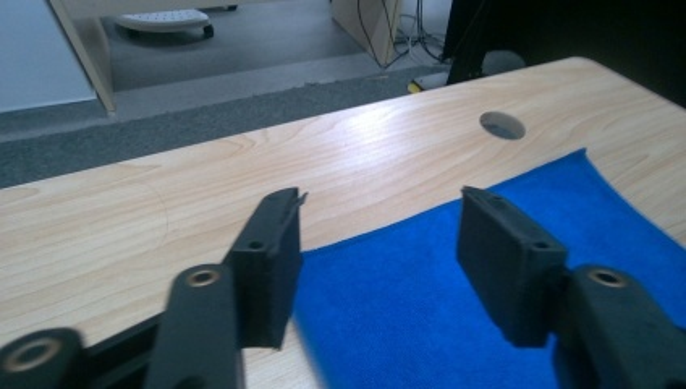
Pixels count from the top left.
how about the cloth located at (405, 300), is it farther than 38 centimetres from the camera
(Y/N) N.
how far away is the point at (406, 143) from the camera in this shot
Report lengths in cm. 34.1
What distance is the point at (96, 80) from the camera at in cm? 114.9
The point at (617, 33) is how far from the camera in cm? 111.0
Give me the difference in range between the point at (416, 145) and the point at (612, 286), the first being farther. Report lengths in cm. 27.8
